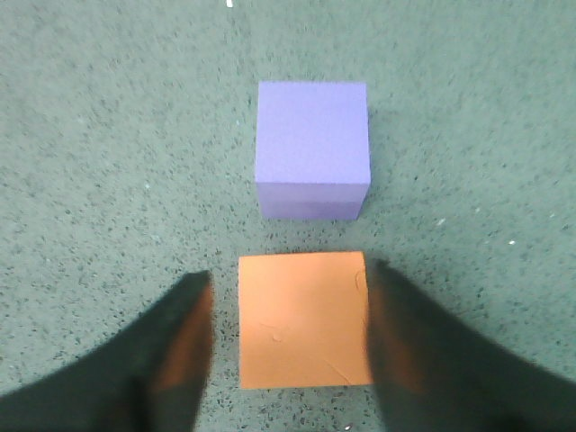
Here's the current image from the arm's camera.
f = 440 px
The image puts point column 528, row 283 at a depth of 0.269 m.
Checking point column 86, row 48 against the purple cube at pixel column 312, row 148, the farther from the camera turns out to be point column 86, row 48.
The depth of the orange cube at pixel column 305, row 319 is 0.209 m.
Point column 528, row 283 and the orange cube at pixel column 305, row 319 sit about 0.150 m from each other.
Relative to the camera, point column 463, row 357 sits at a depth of 0.077 m.
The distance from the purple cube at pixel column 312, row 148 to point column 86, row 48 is 0.216 m.
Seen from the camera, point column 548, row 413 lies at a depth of 0.061 m.
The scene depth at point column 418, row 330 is 0.090 m.
